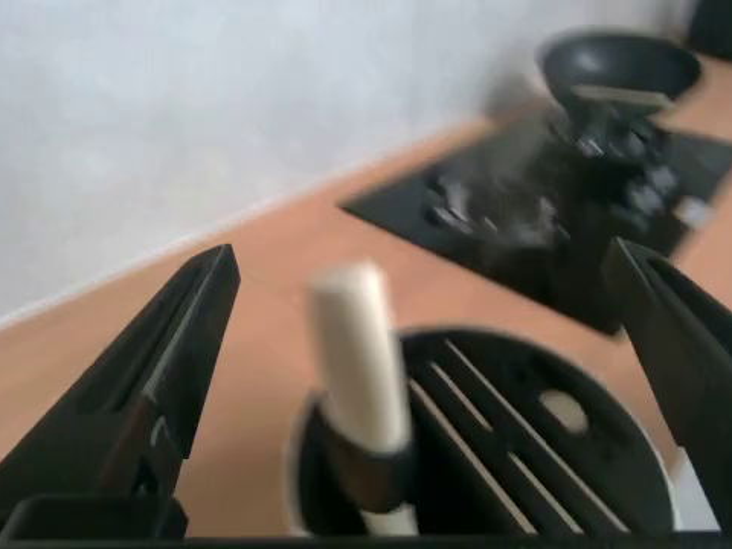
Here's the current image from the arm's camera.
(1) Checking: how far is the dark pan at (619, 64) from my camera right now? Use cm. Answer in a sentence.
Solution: In camera coordinates, the dark pan at (619, 64) has a depth of 93.4 cm.
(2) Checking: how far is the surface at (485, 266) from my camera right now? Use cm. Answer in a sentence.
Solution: In camera coordinates, the surface at (485, 266) has a depth of 55.7 cm.
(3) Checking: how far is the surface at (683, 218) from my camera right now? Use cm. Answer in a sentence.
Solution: In camera coordinates, the surface at (683, 218) has a depth of 64.9 cm.
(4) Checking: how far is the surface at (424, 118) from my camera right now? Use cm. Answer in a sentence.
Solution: In camera coordinates, the surface at (424, 118) has a depth of 83.1 cm.
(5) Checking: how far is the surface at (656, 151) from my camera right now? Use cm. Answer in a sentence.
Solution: In camera coordinates, the surface at (656, 151) has a depth of 77.2 cm.
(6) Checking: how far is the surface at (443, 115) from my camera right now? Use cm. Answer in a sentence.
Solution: In camera coordinates, the surface at (443, 115) has a depth of 84.9 cm.
